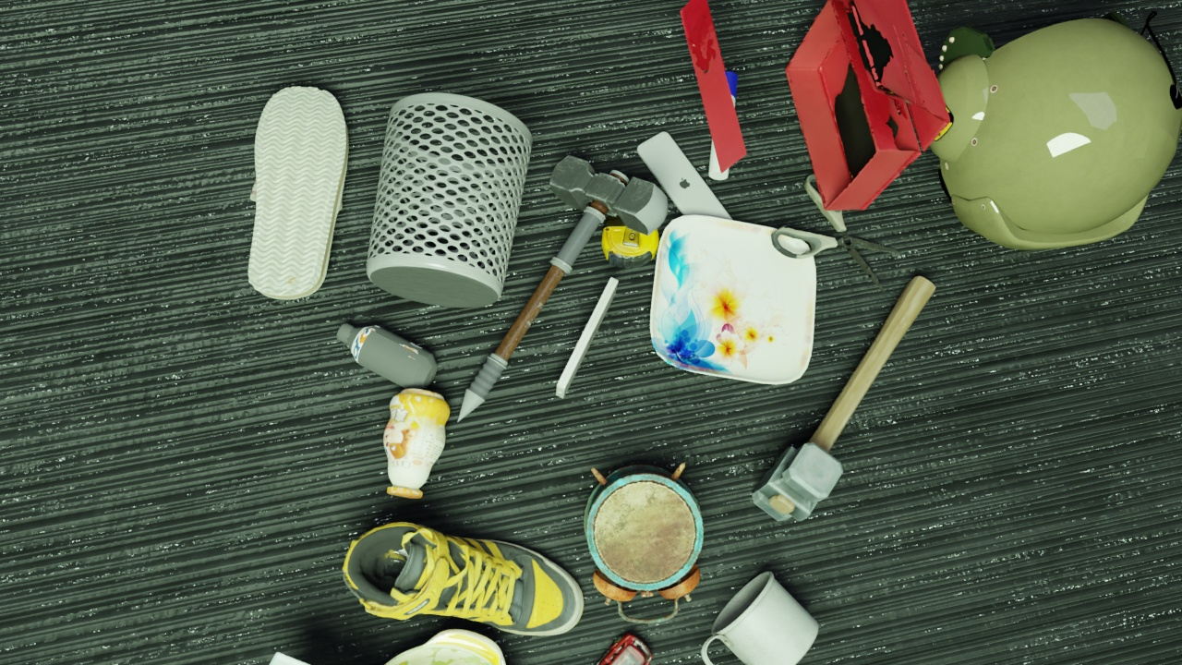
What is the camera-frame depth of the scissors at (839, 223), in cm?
98.7
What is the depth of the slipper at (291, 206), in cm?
95.4
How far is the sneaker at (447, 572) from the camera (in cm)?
81.1
